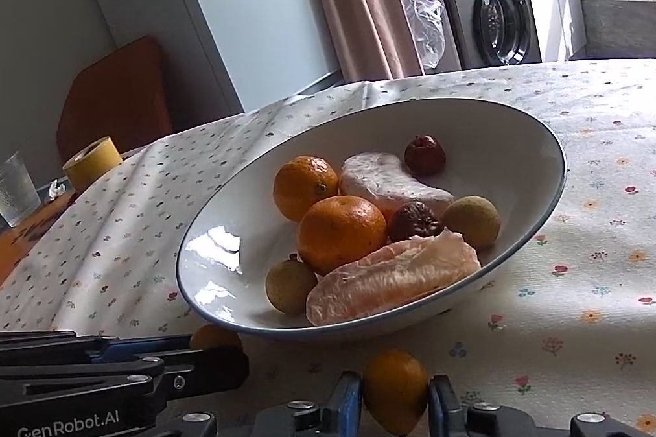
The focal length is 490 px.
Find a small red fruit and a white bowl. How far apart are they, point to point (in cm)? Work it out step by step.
Small red fruit: pixel (425, 157), depth ≈ 29.0 cm
White bowl: pixel (505, 157), depth ≈ 25.9 cm
Difference in the image plane ≈ 4.3 cm
Depth difference = 29.0 − 25.9 = 3.1 cm
Straight-line distance = √(difference in the image plane² + depth difference²) = √(4.3² + 3.1²) = 5.3 cm
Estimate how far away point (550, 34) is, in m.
2.050
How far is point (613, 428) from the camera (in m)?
0.082
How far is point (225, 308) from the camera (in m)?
0.216
